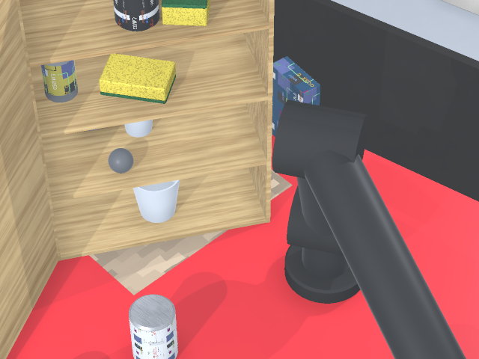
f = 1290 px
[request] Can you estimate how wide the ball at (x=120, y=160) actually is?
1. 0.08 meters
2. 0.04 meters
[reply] 2.
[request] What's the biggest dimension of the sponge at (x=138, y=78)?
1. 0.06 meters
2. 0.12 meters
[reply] 2.
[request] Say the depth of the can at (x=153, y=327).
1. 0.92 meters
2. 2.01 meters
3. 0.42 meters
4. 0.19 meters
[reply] 2.
